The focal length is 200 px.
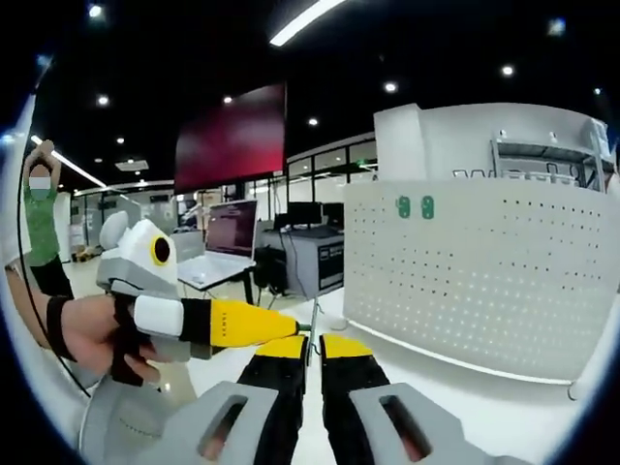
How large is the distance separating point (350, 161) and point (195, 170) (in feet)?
12.22

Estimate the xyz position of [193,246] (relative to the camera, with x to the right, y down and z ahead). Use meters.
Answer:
(-2.372, 0.143, 3.545)

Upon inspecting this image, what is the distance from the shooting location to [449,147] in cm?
208.7

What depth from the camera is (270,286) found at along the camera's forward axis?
2.62 meters

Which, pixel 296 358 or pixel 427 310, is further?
pixel 427 310

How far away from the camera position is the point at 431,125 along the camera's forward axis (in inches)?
86.91

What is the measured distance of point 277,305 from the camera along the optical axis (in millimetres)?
2261

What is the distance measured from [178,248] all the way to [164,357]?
4.09 metres

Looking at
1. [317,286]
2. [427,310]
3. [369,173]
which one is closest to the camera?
[427,310]

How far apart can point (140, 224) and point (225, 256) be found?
71.8cm

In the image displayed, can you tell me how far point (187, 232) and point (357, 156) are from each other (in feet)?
12.12

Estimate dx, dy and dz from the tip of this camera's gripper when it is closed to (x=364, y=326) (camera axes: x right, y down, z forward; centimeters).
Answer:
(12.6, 18.0, 37.5)

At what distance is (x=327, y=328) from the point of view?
512mm

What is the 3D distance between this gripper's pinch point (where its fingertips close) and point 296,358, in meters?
0.05

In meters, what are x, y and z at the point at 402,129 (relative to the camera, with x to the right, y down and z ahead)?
(1.212, -1.501, 2.313)

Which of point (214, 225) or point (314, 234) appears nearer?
point (214, 225)

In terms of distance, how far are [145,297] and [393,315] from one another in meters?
0.46

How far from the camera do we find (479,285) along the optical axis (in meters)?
0.27

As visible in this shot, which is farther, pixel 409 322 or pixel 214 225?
pixel 214 225

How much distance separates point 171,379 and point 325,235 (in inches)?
90.59

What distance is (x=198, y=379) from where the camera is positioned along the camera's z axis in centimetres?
28.8

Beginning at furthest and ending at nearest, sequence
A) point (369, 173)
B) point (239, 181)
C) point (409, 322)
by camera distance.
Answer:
point (369, 173) > point (239, 181) > point (409, 322)

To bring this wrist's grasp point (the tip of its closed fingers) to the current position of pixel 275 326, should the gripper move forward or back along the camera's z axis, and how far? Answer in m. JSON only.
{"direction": "back", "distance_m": 0.025}

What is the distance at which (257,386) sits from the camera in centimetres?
5.6

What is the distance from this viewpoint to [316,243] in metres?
2.31

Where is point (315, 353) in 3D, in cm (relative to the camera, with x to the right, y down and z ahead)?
(0.4, 25.7, 41.1)

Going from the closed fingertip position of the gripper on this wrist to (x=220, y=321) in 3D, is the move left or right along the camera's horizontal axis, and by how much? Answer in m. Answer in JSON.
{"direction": "left", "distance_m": 0.059}
